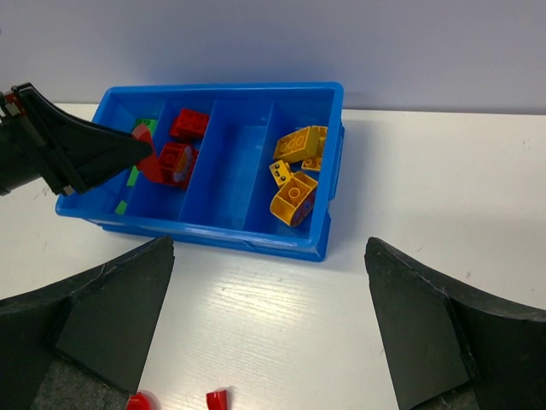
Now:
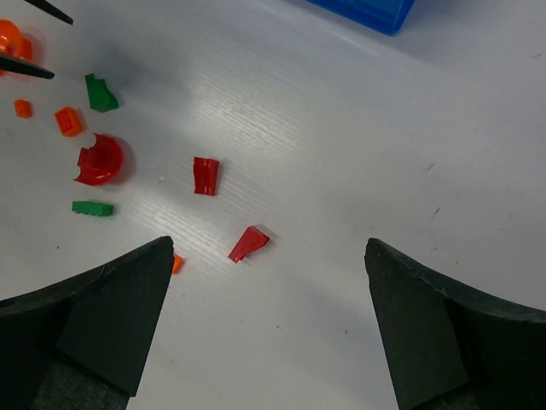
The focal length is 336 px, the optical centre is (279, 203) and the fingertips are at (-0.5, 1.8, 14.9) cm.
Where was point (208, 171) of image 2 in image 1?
[219, 402]
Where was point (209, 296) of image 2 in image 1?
out of view
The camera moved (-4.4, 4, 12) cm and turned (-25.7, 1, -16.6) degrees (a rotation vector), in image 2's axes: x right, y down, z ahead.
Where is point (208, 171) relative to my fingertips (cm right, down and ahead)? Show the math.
Match in image 1: (219, 402)
Lens distortion: small
With the camera's turn undone = (219, 402) rotated by (25.7, -1, 16.6) degrees = (193, 212)
Disparity in y = 212 - 171 = 41 px
Pixels from centre = 212 - 203 = 9 px
Depth = (focal length × move down - pixels from centre × move ahead) / disparity = (336 × 4 - 9 × 12) / 41 = (1344 - 108) / 41 = 1236 / 41 = 30.1 cm
Right of the camera = (x - centre x) × depth / focal length = (208 - 279) × 30.1 / 336 = -6.4 cm
Down from the camera = (y - centre y) × depth / focal length = (171 - 203) × 30.1 / 336 = -2.9 cm
From the fingertips = (right, down, depth) - fingertips = (-6.4, -2.9, 30.1) - (-0.5, 1.8, 14.9) = (-5.9, -4.7, 15.2) cm
Is that point where the fingertips would close? no
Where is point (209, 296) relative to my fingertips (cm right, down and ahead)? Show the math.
Match in image 1: out of view, so can't triangulate
Depth by eye ≈ 30.2 cm
Right of the camera = (x - centre x) × depth / focal length = (209 - 279) × 30.2 / 336 = -6.3 cm
Down from the camera = (y - centre y) × depth / focal length = (296 - 203) × 30.2 / 336 = 8.4 cm
From the fingertips = (right, down, depth) - fingertips = (-6.3, 8.4, 30.2) - (-0.5, 1.8, 14.9) = (-5.8, 6.6, 15.3) cm
Is that point where the fingertips would close? no
